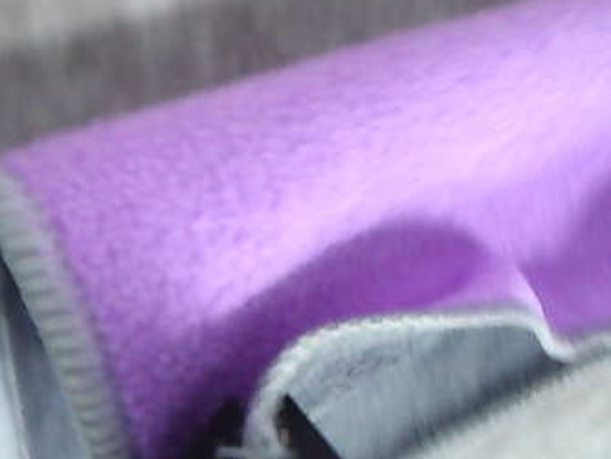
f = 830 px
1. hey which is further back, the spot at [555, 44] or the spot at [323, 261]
the spot at [555, 44]
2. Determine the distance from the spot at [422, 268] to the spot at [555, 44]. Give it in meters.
0.050 metres
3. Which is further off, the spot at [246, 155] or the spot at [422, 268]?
the spot at [422, 268]
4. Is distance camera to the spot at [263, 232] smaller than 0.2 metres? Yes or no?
yes
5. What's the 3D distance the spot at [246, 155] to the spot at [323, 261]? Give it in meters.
0.022 metres
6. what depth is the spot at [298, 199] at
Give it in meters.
0.128 metres
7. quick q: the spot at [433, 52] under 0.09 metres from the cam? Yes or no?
no
